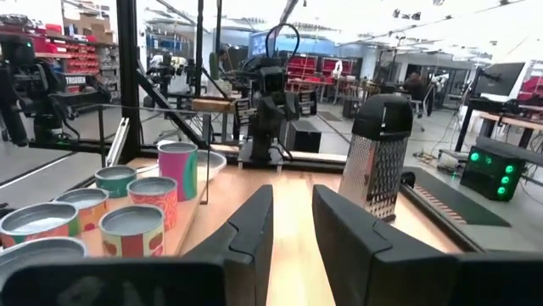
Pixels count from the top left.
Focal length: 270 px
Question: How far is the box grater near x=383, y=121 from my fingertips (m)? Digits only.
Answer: 0.409

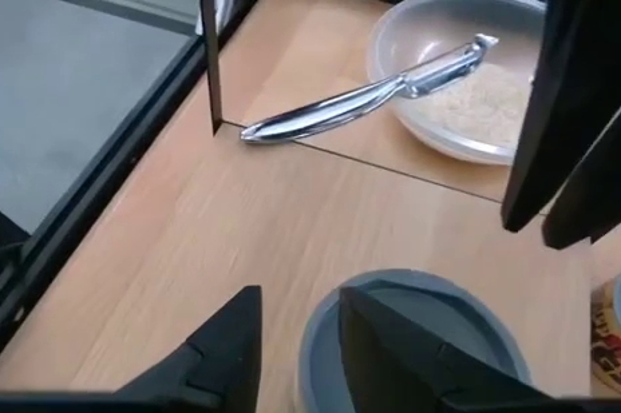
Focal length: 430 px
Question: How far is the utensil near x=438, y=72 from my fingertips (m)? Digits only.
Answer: 0.210

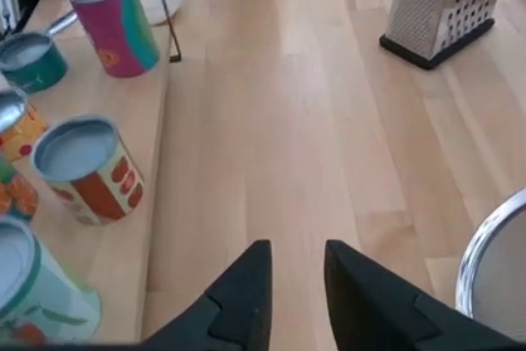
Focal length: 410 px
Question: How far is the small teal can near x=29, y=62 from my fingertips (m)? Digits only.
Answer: 0.421

